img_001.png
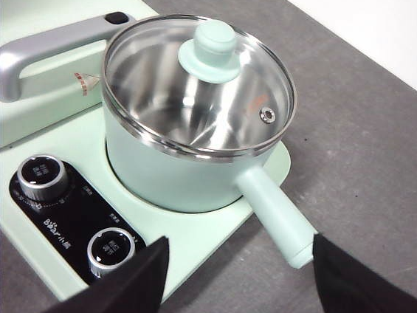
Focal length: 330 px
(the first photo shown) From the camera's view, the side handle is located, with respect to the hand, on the right.
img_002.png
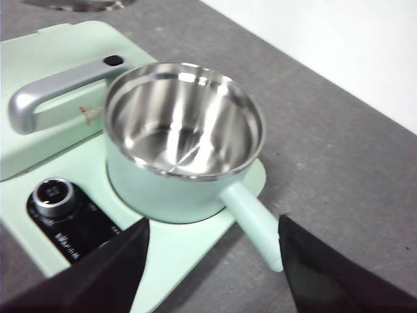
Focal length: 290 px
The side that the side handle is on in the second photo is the left.
